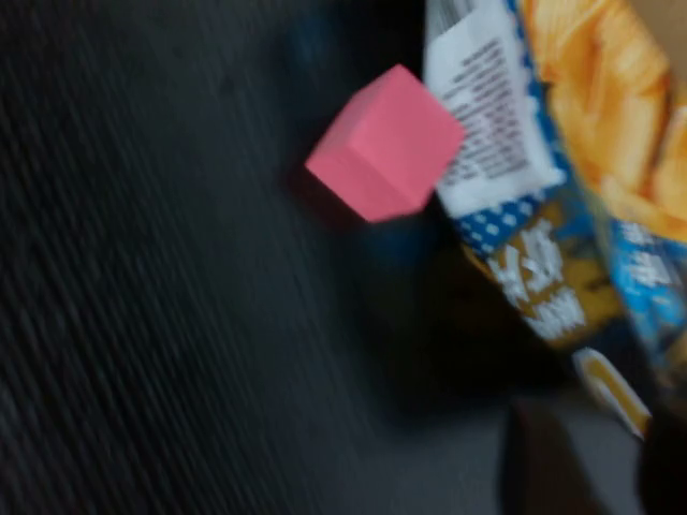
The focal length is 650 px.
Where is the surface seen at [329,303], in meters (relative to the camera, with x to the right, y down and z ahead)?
(-0.005, 0.012, 0.248)

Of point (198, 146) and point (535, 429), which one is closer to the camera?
point (535, 429)

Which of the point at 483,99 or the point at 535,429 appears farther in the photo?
the point at 483,99

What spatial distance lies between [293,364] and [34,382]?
8.5cm

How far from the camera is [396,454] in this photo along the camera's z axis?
0.258 m

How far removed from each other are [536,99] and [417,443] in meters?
0.139

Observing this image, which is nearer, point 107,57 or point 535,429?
point 535,429

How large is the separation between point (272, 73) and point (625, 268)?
0.464ft

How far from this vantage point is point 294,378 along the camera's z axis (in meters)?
0.239

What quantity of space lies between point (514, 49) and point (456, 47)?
2.8 centimetres

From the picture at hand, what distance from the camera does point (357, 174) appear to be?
229 mm

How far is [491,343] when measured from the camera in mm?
287

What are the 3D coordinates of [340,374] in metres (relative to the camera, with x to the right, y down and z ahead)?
(0.000, 0.040, 0.249)

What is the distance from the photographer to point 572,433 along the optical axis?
0.309 m

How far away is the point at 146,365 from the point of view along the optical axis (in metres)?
0.215

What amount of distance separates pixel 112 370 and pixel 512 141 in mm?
156

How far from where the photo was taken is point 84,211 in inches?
8.14

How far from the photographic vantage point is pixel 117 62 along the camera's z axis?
21.5 cm

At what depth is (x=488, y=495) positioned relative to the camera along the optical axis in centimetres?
28.2

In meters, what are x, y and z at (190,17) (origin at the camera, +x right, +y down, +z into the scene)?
(-0.052, -0.088, 0.228)

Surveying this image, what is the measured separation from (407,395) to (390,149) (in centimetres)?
10.1
